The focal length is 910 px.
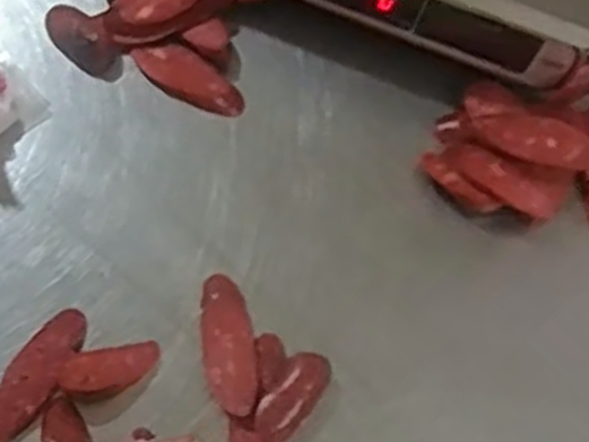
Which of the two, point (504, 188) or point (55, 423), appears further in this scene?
point (504, 188)

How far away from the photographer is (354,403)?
0.697 meters

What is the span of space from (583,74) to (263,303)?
1.054ft

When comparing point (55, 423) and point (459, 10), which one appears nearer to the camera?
point (55, 423)

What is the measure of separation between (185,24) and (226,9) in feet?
0.130

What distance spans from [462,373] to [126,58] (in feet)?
1.233

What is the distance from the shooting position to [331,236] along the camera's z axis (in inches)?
28.74

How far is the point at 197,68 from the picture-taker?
0.765 m

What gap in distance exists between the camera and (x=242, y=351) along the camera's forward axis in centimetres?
68.2

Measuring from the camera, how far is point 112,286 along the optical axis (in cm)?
70.0

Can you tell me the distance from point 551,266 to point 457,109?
148 millimetres

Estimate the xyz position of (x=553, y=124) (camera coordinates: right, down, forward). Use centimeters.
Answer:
(20.0, -7.5, 76.3)

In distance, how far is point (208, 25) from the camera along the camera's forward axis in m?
0.776

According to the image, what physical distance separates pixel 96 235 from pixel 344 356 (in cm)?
21.7

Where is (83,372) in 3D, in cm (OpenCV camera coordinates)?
(-15.8, 11.3, 65.4)

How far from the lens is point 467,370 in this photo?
28.54 inches

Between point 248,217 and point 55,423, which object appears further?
point 248,217

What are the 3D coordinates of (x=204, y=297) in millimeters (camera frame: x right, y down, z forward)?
(-73, 61, 707)

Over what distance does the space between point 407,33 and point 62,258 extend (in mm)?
335

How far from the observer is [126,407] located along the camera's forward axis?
674 mm

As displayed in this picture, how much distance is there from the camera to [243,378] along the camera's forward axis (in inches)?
26.42
